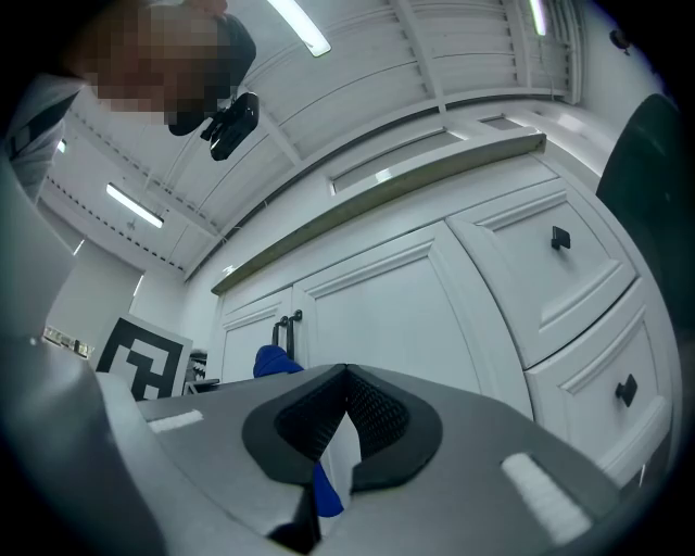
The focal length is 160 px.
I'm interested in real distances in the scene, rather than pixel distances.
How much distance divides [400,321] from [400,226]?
0.16 meters

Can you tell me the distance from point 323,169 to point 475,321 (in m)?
2.24

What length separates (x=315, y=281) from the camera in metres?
0.29

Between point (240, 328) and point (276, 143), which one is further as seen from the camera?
point (276, 143)

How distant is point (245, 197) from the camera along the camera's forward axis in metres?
2.07

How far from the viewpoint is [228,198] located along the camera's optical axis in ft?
6.59

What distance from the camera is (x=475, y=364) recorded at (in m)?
0.14

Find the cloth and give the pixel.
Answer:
[276,365]

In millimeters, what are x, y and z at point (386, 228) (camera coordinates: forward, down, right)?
(269, -90, 66)

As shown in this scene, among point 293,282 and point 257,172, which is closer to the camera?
point 293,282

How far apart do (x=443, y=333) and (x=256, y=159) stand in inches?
102.04

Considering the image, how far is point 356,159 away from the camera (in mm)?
1700

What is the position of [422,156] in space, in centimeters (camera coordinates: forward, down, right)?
(25.4, -23.9, 14.5)

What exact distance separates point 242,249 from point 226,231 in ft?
2.83

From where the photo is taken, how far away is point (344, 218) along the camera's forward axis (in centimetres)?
31.8

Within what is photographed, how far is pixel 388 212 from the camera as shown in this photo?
0.933 ft

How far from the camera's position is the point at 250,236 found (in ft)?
6.38

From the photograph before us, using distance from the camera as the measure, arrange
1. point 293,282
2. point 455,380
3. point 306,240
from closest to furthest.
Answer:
point 455,380 → point 293,282 → point 306,240
